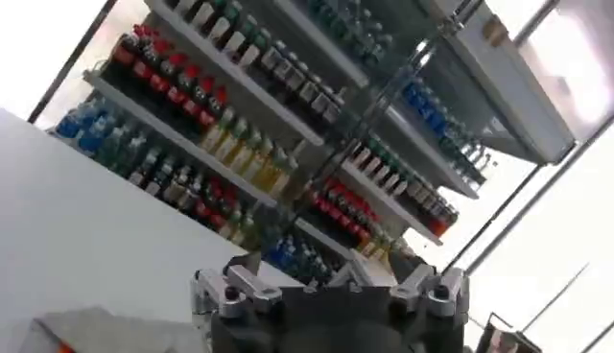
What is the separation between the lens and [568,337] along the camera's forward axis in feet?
10.33

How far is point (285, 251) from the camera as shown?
1.56 metres

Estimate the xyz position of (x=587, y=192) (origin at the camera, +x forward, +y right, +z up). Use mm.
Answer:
(2691, 2397, -99)

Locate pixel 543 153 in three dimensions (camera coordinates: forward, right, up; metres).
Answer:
(1.869, 1.403, 0.159)

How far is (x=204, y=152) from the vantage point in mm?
1326

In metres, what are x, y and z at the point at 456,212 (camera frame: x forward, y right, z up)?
(1.831, 0.860, -0.184)

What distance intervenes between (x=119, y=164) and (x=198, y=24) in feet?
2.08

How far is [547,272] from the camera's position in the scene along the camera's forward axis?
291.0 centimetres

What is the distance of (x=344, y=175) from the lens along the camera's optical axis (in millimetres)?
1890

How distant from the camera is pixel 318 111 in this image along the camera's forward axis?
144.9cm

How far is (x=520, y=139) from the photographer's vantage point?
1.90 metres

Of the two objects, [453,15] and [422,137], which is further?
[422,137]

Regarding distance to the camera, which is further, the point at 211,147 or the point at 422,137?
the point at 422,137

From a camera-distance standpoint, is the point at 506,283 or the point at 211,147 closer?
the point at 211,147

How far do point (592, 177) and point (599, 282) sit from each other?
1.09 m

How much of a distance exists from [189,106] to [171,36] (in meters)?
0.43

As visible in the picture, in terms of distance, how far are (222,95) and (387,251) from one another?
1.18 metres

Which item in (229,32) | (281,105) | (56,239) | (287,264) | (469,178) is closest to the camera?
(56,239)

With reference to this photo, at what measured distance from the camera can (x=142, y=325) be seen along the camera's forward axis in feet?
1.15

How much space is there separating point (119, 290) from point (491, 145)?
2291mm

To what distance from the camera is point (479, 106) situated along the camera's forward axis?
1933 mm

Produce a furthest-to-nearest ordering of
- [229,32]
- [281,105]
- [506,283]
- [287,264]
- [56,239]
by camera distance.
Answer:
[506,283] → [287,264] → [281,105] → [229,32] → [56,239]

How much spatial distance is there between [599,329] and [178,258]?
4.30 m
